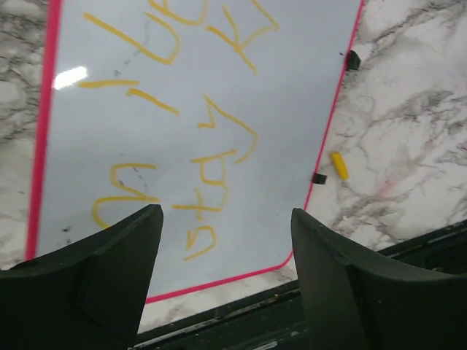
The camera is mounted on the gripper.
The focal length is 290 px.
gripper to the yellow marker cap: go left or go right?
right

tcp to the board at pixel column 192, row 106 along the approach axis, how far
In millimeters, please. Just the number.
108

What distance separates the yellow marker cap from the camera in millimeters? Just the number.
391

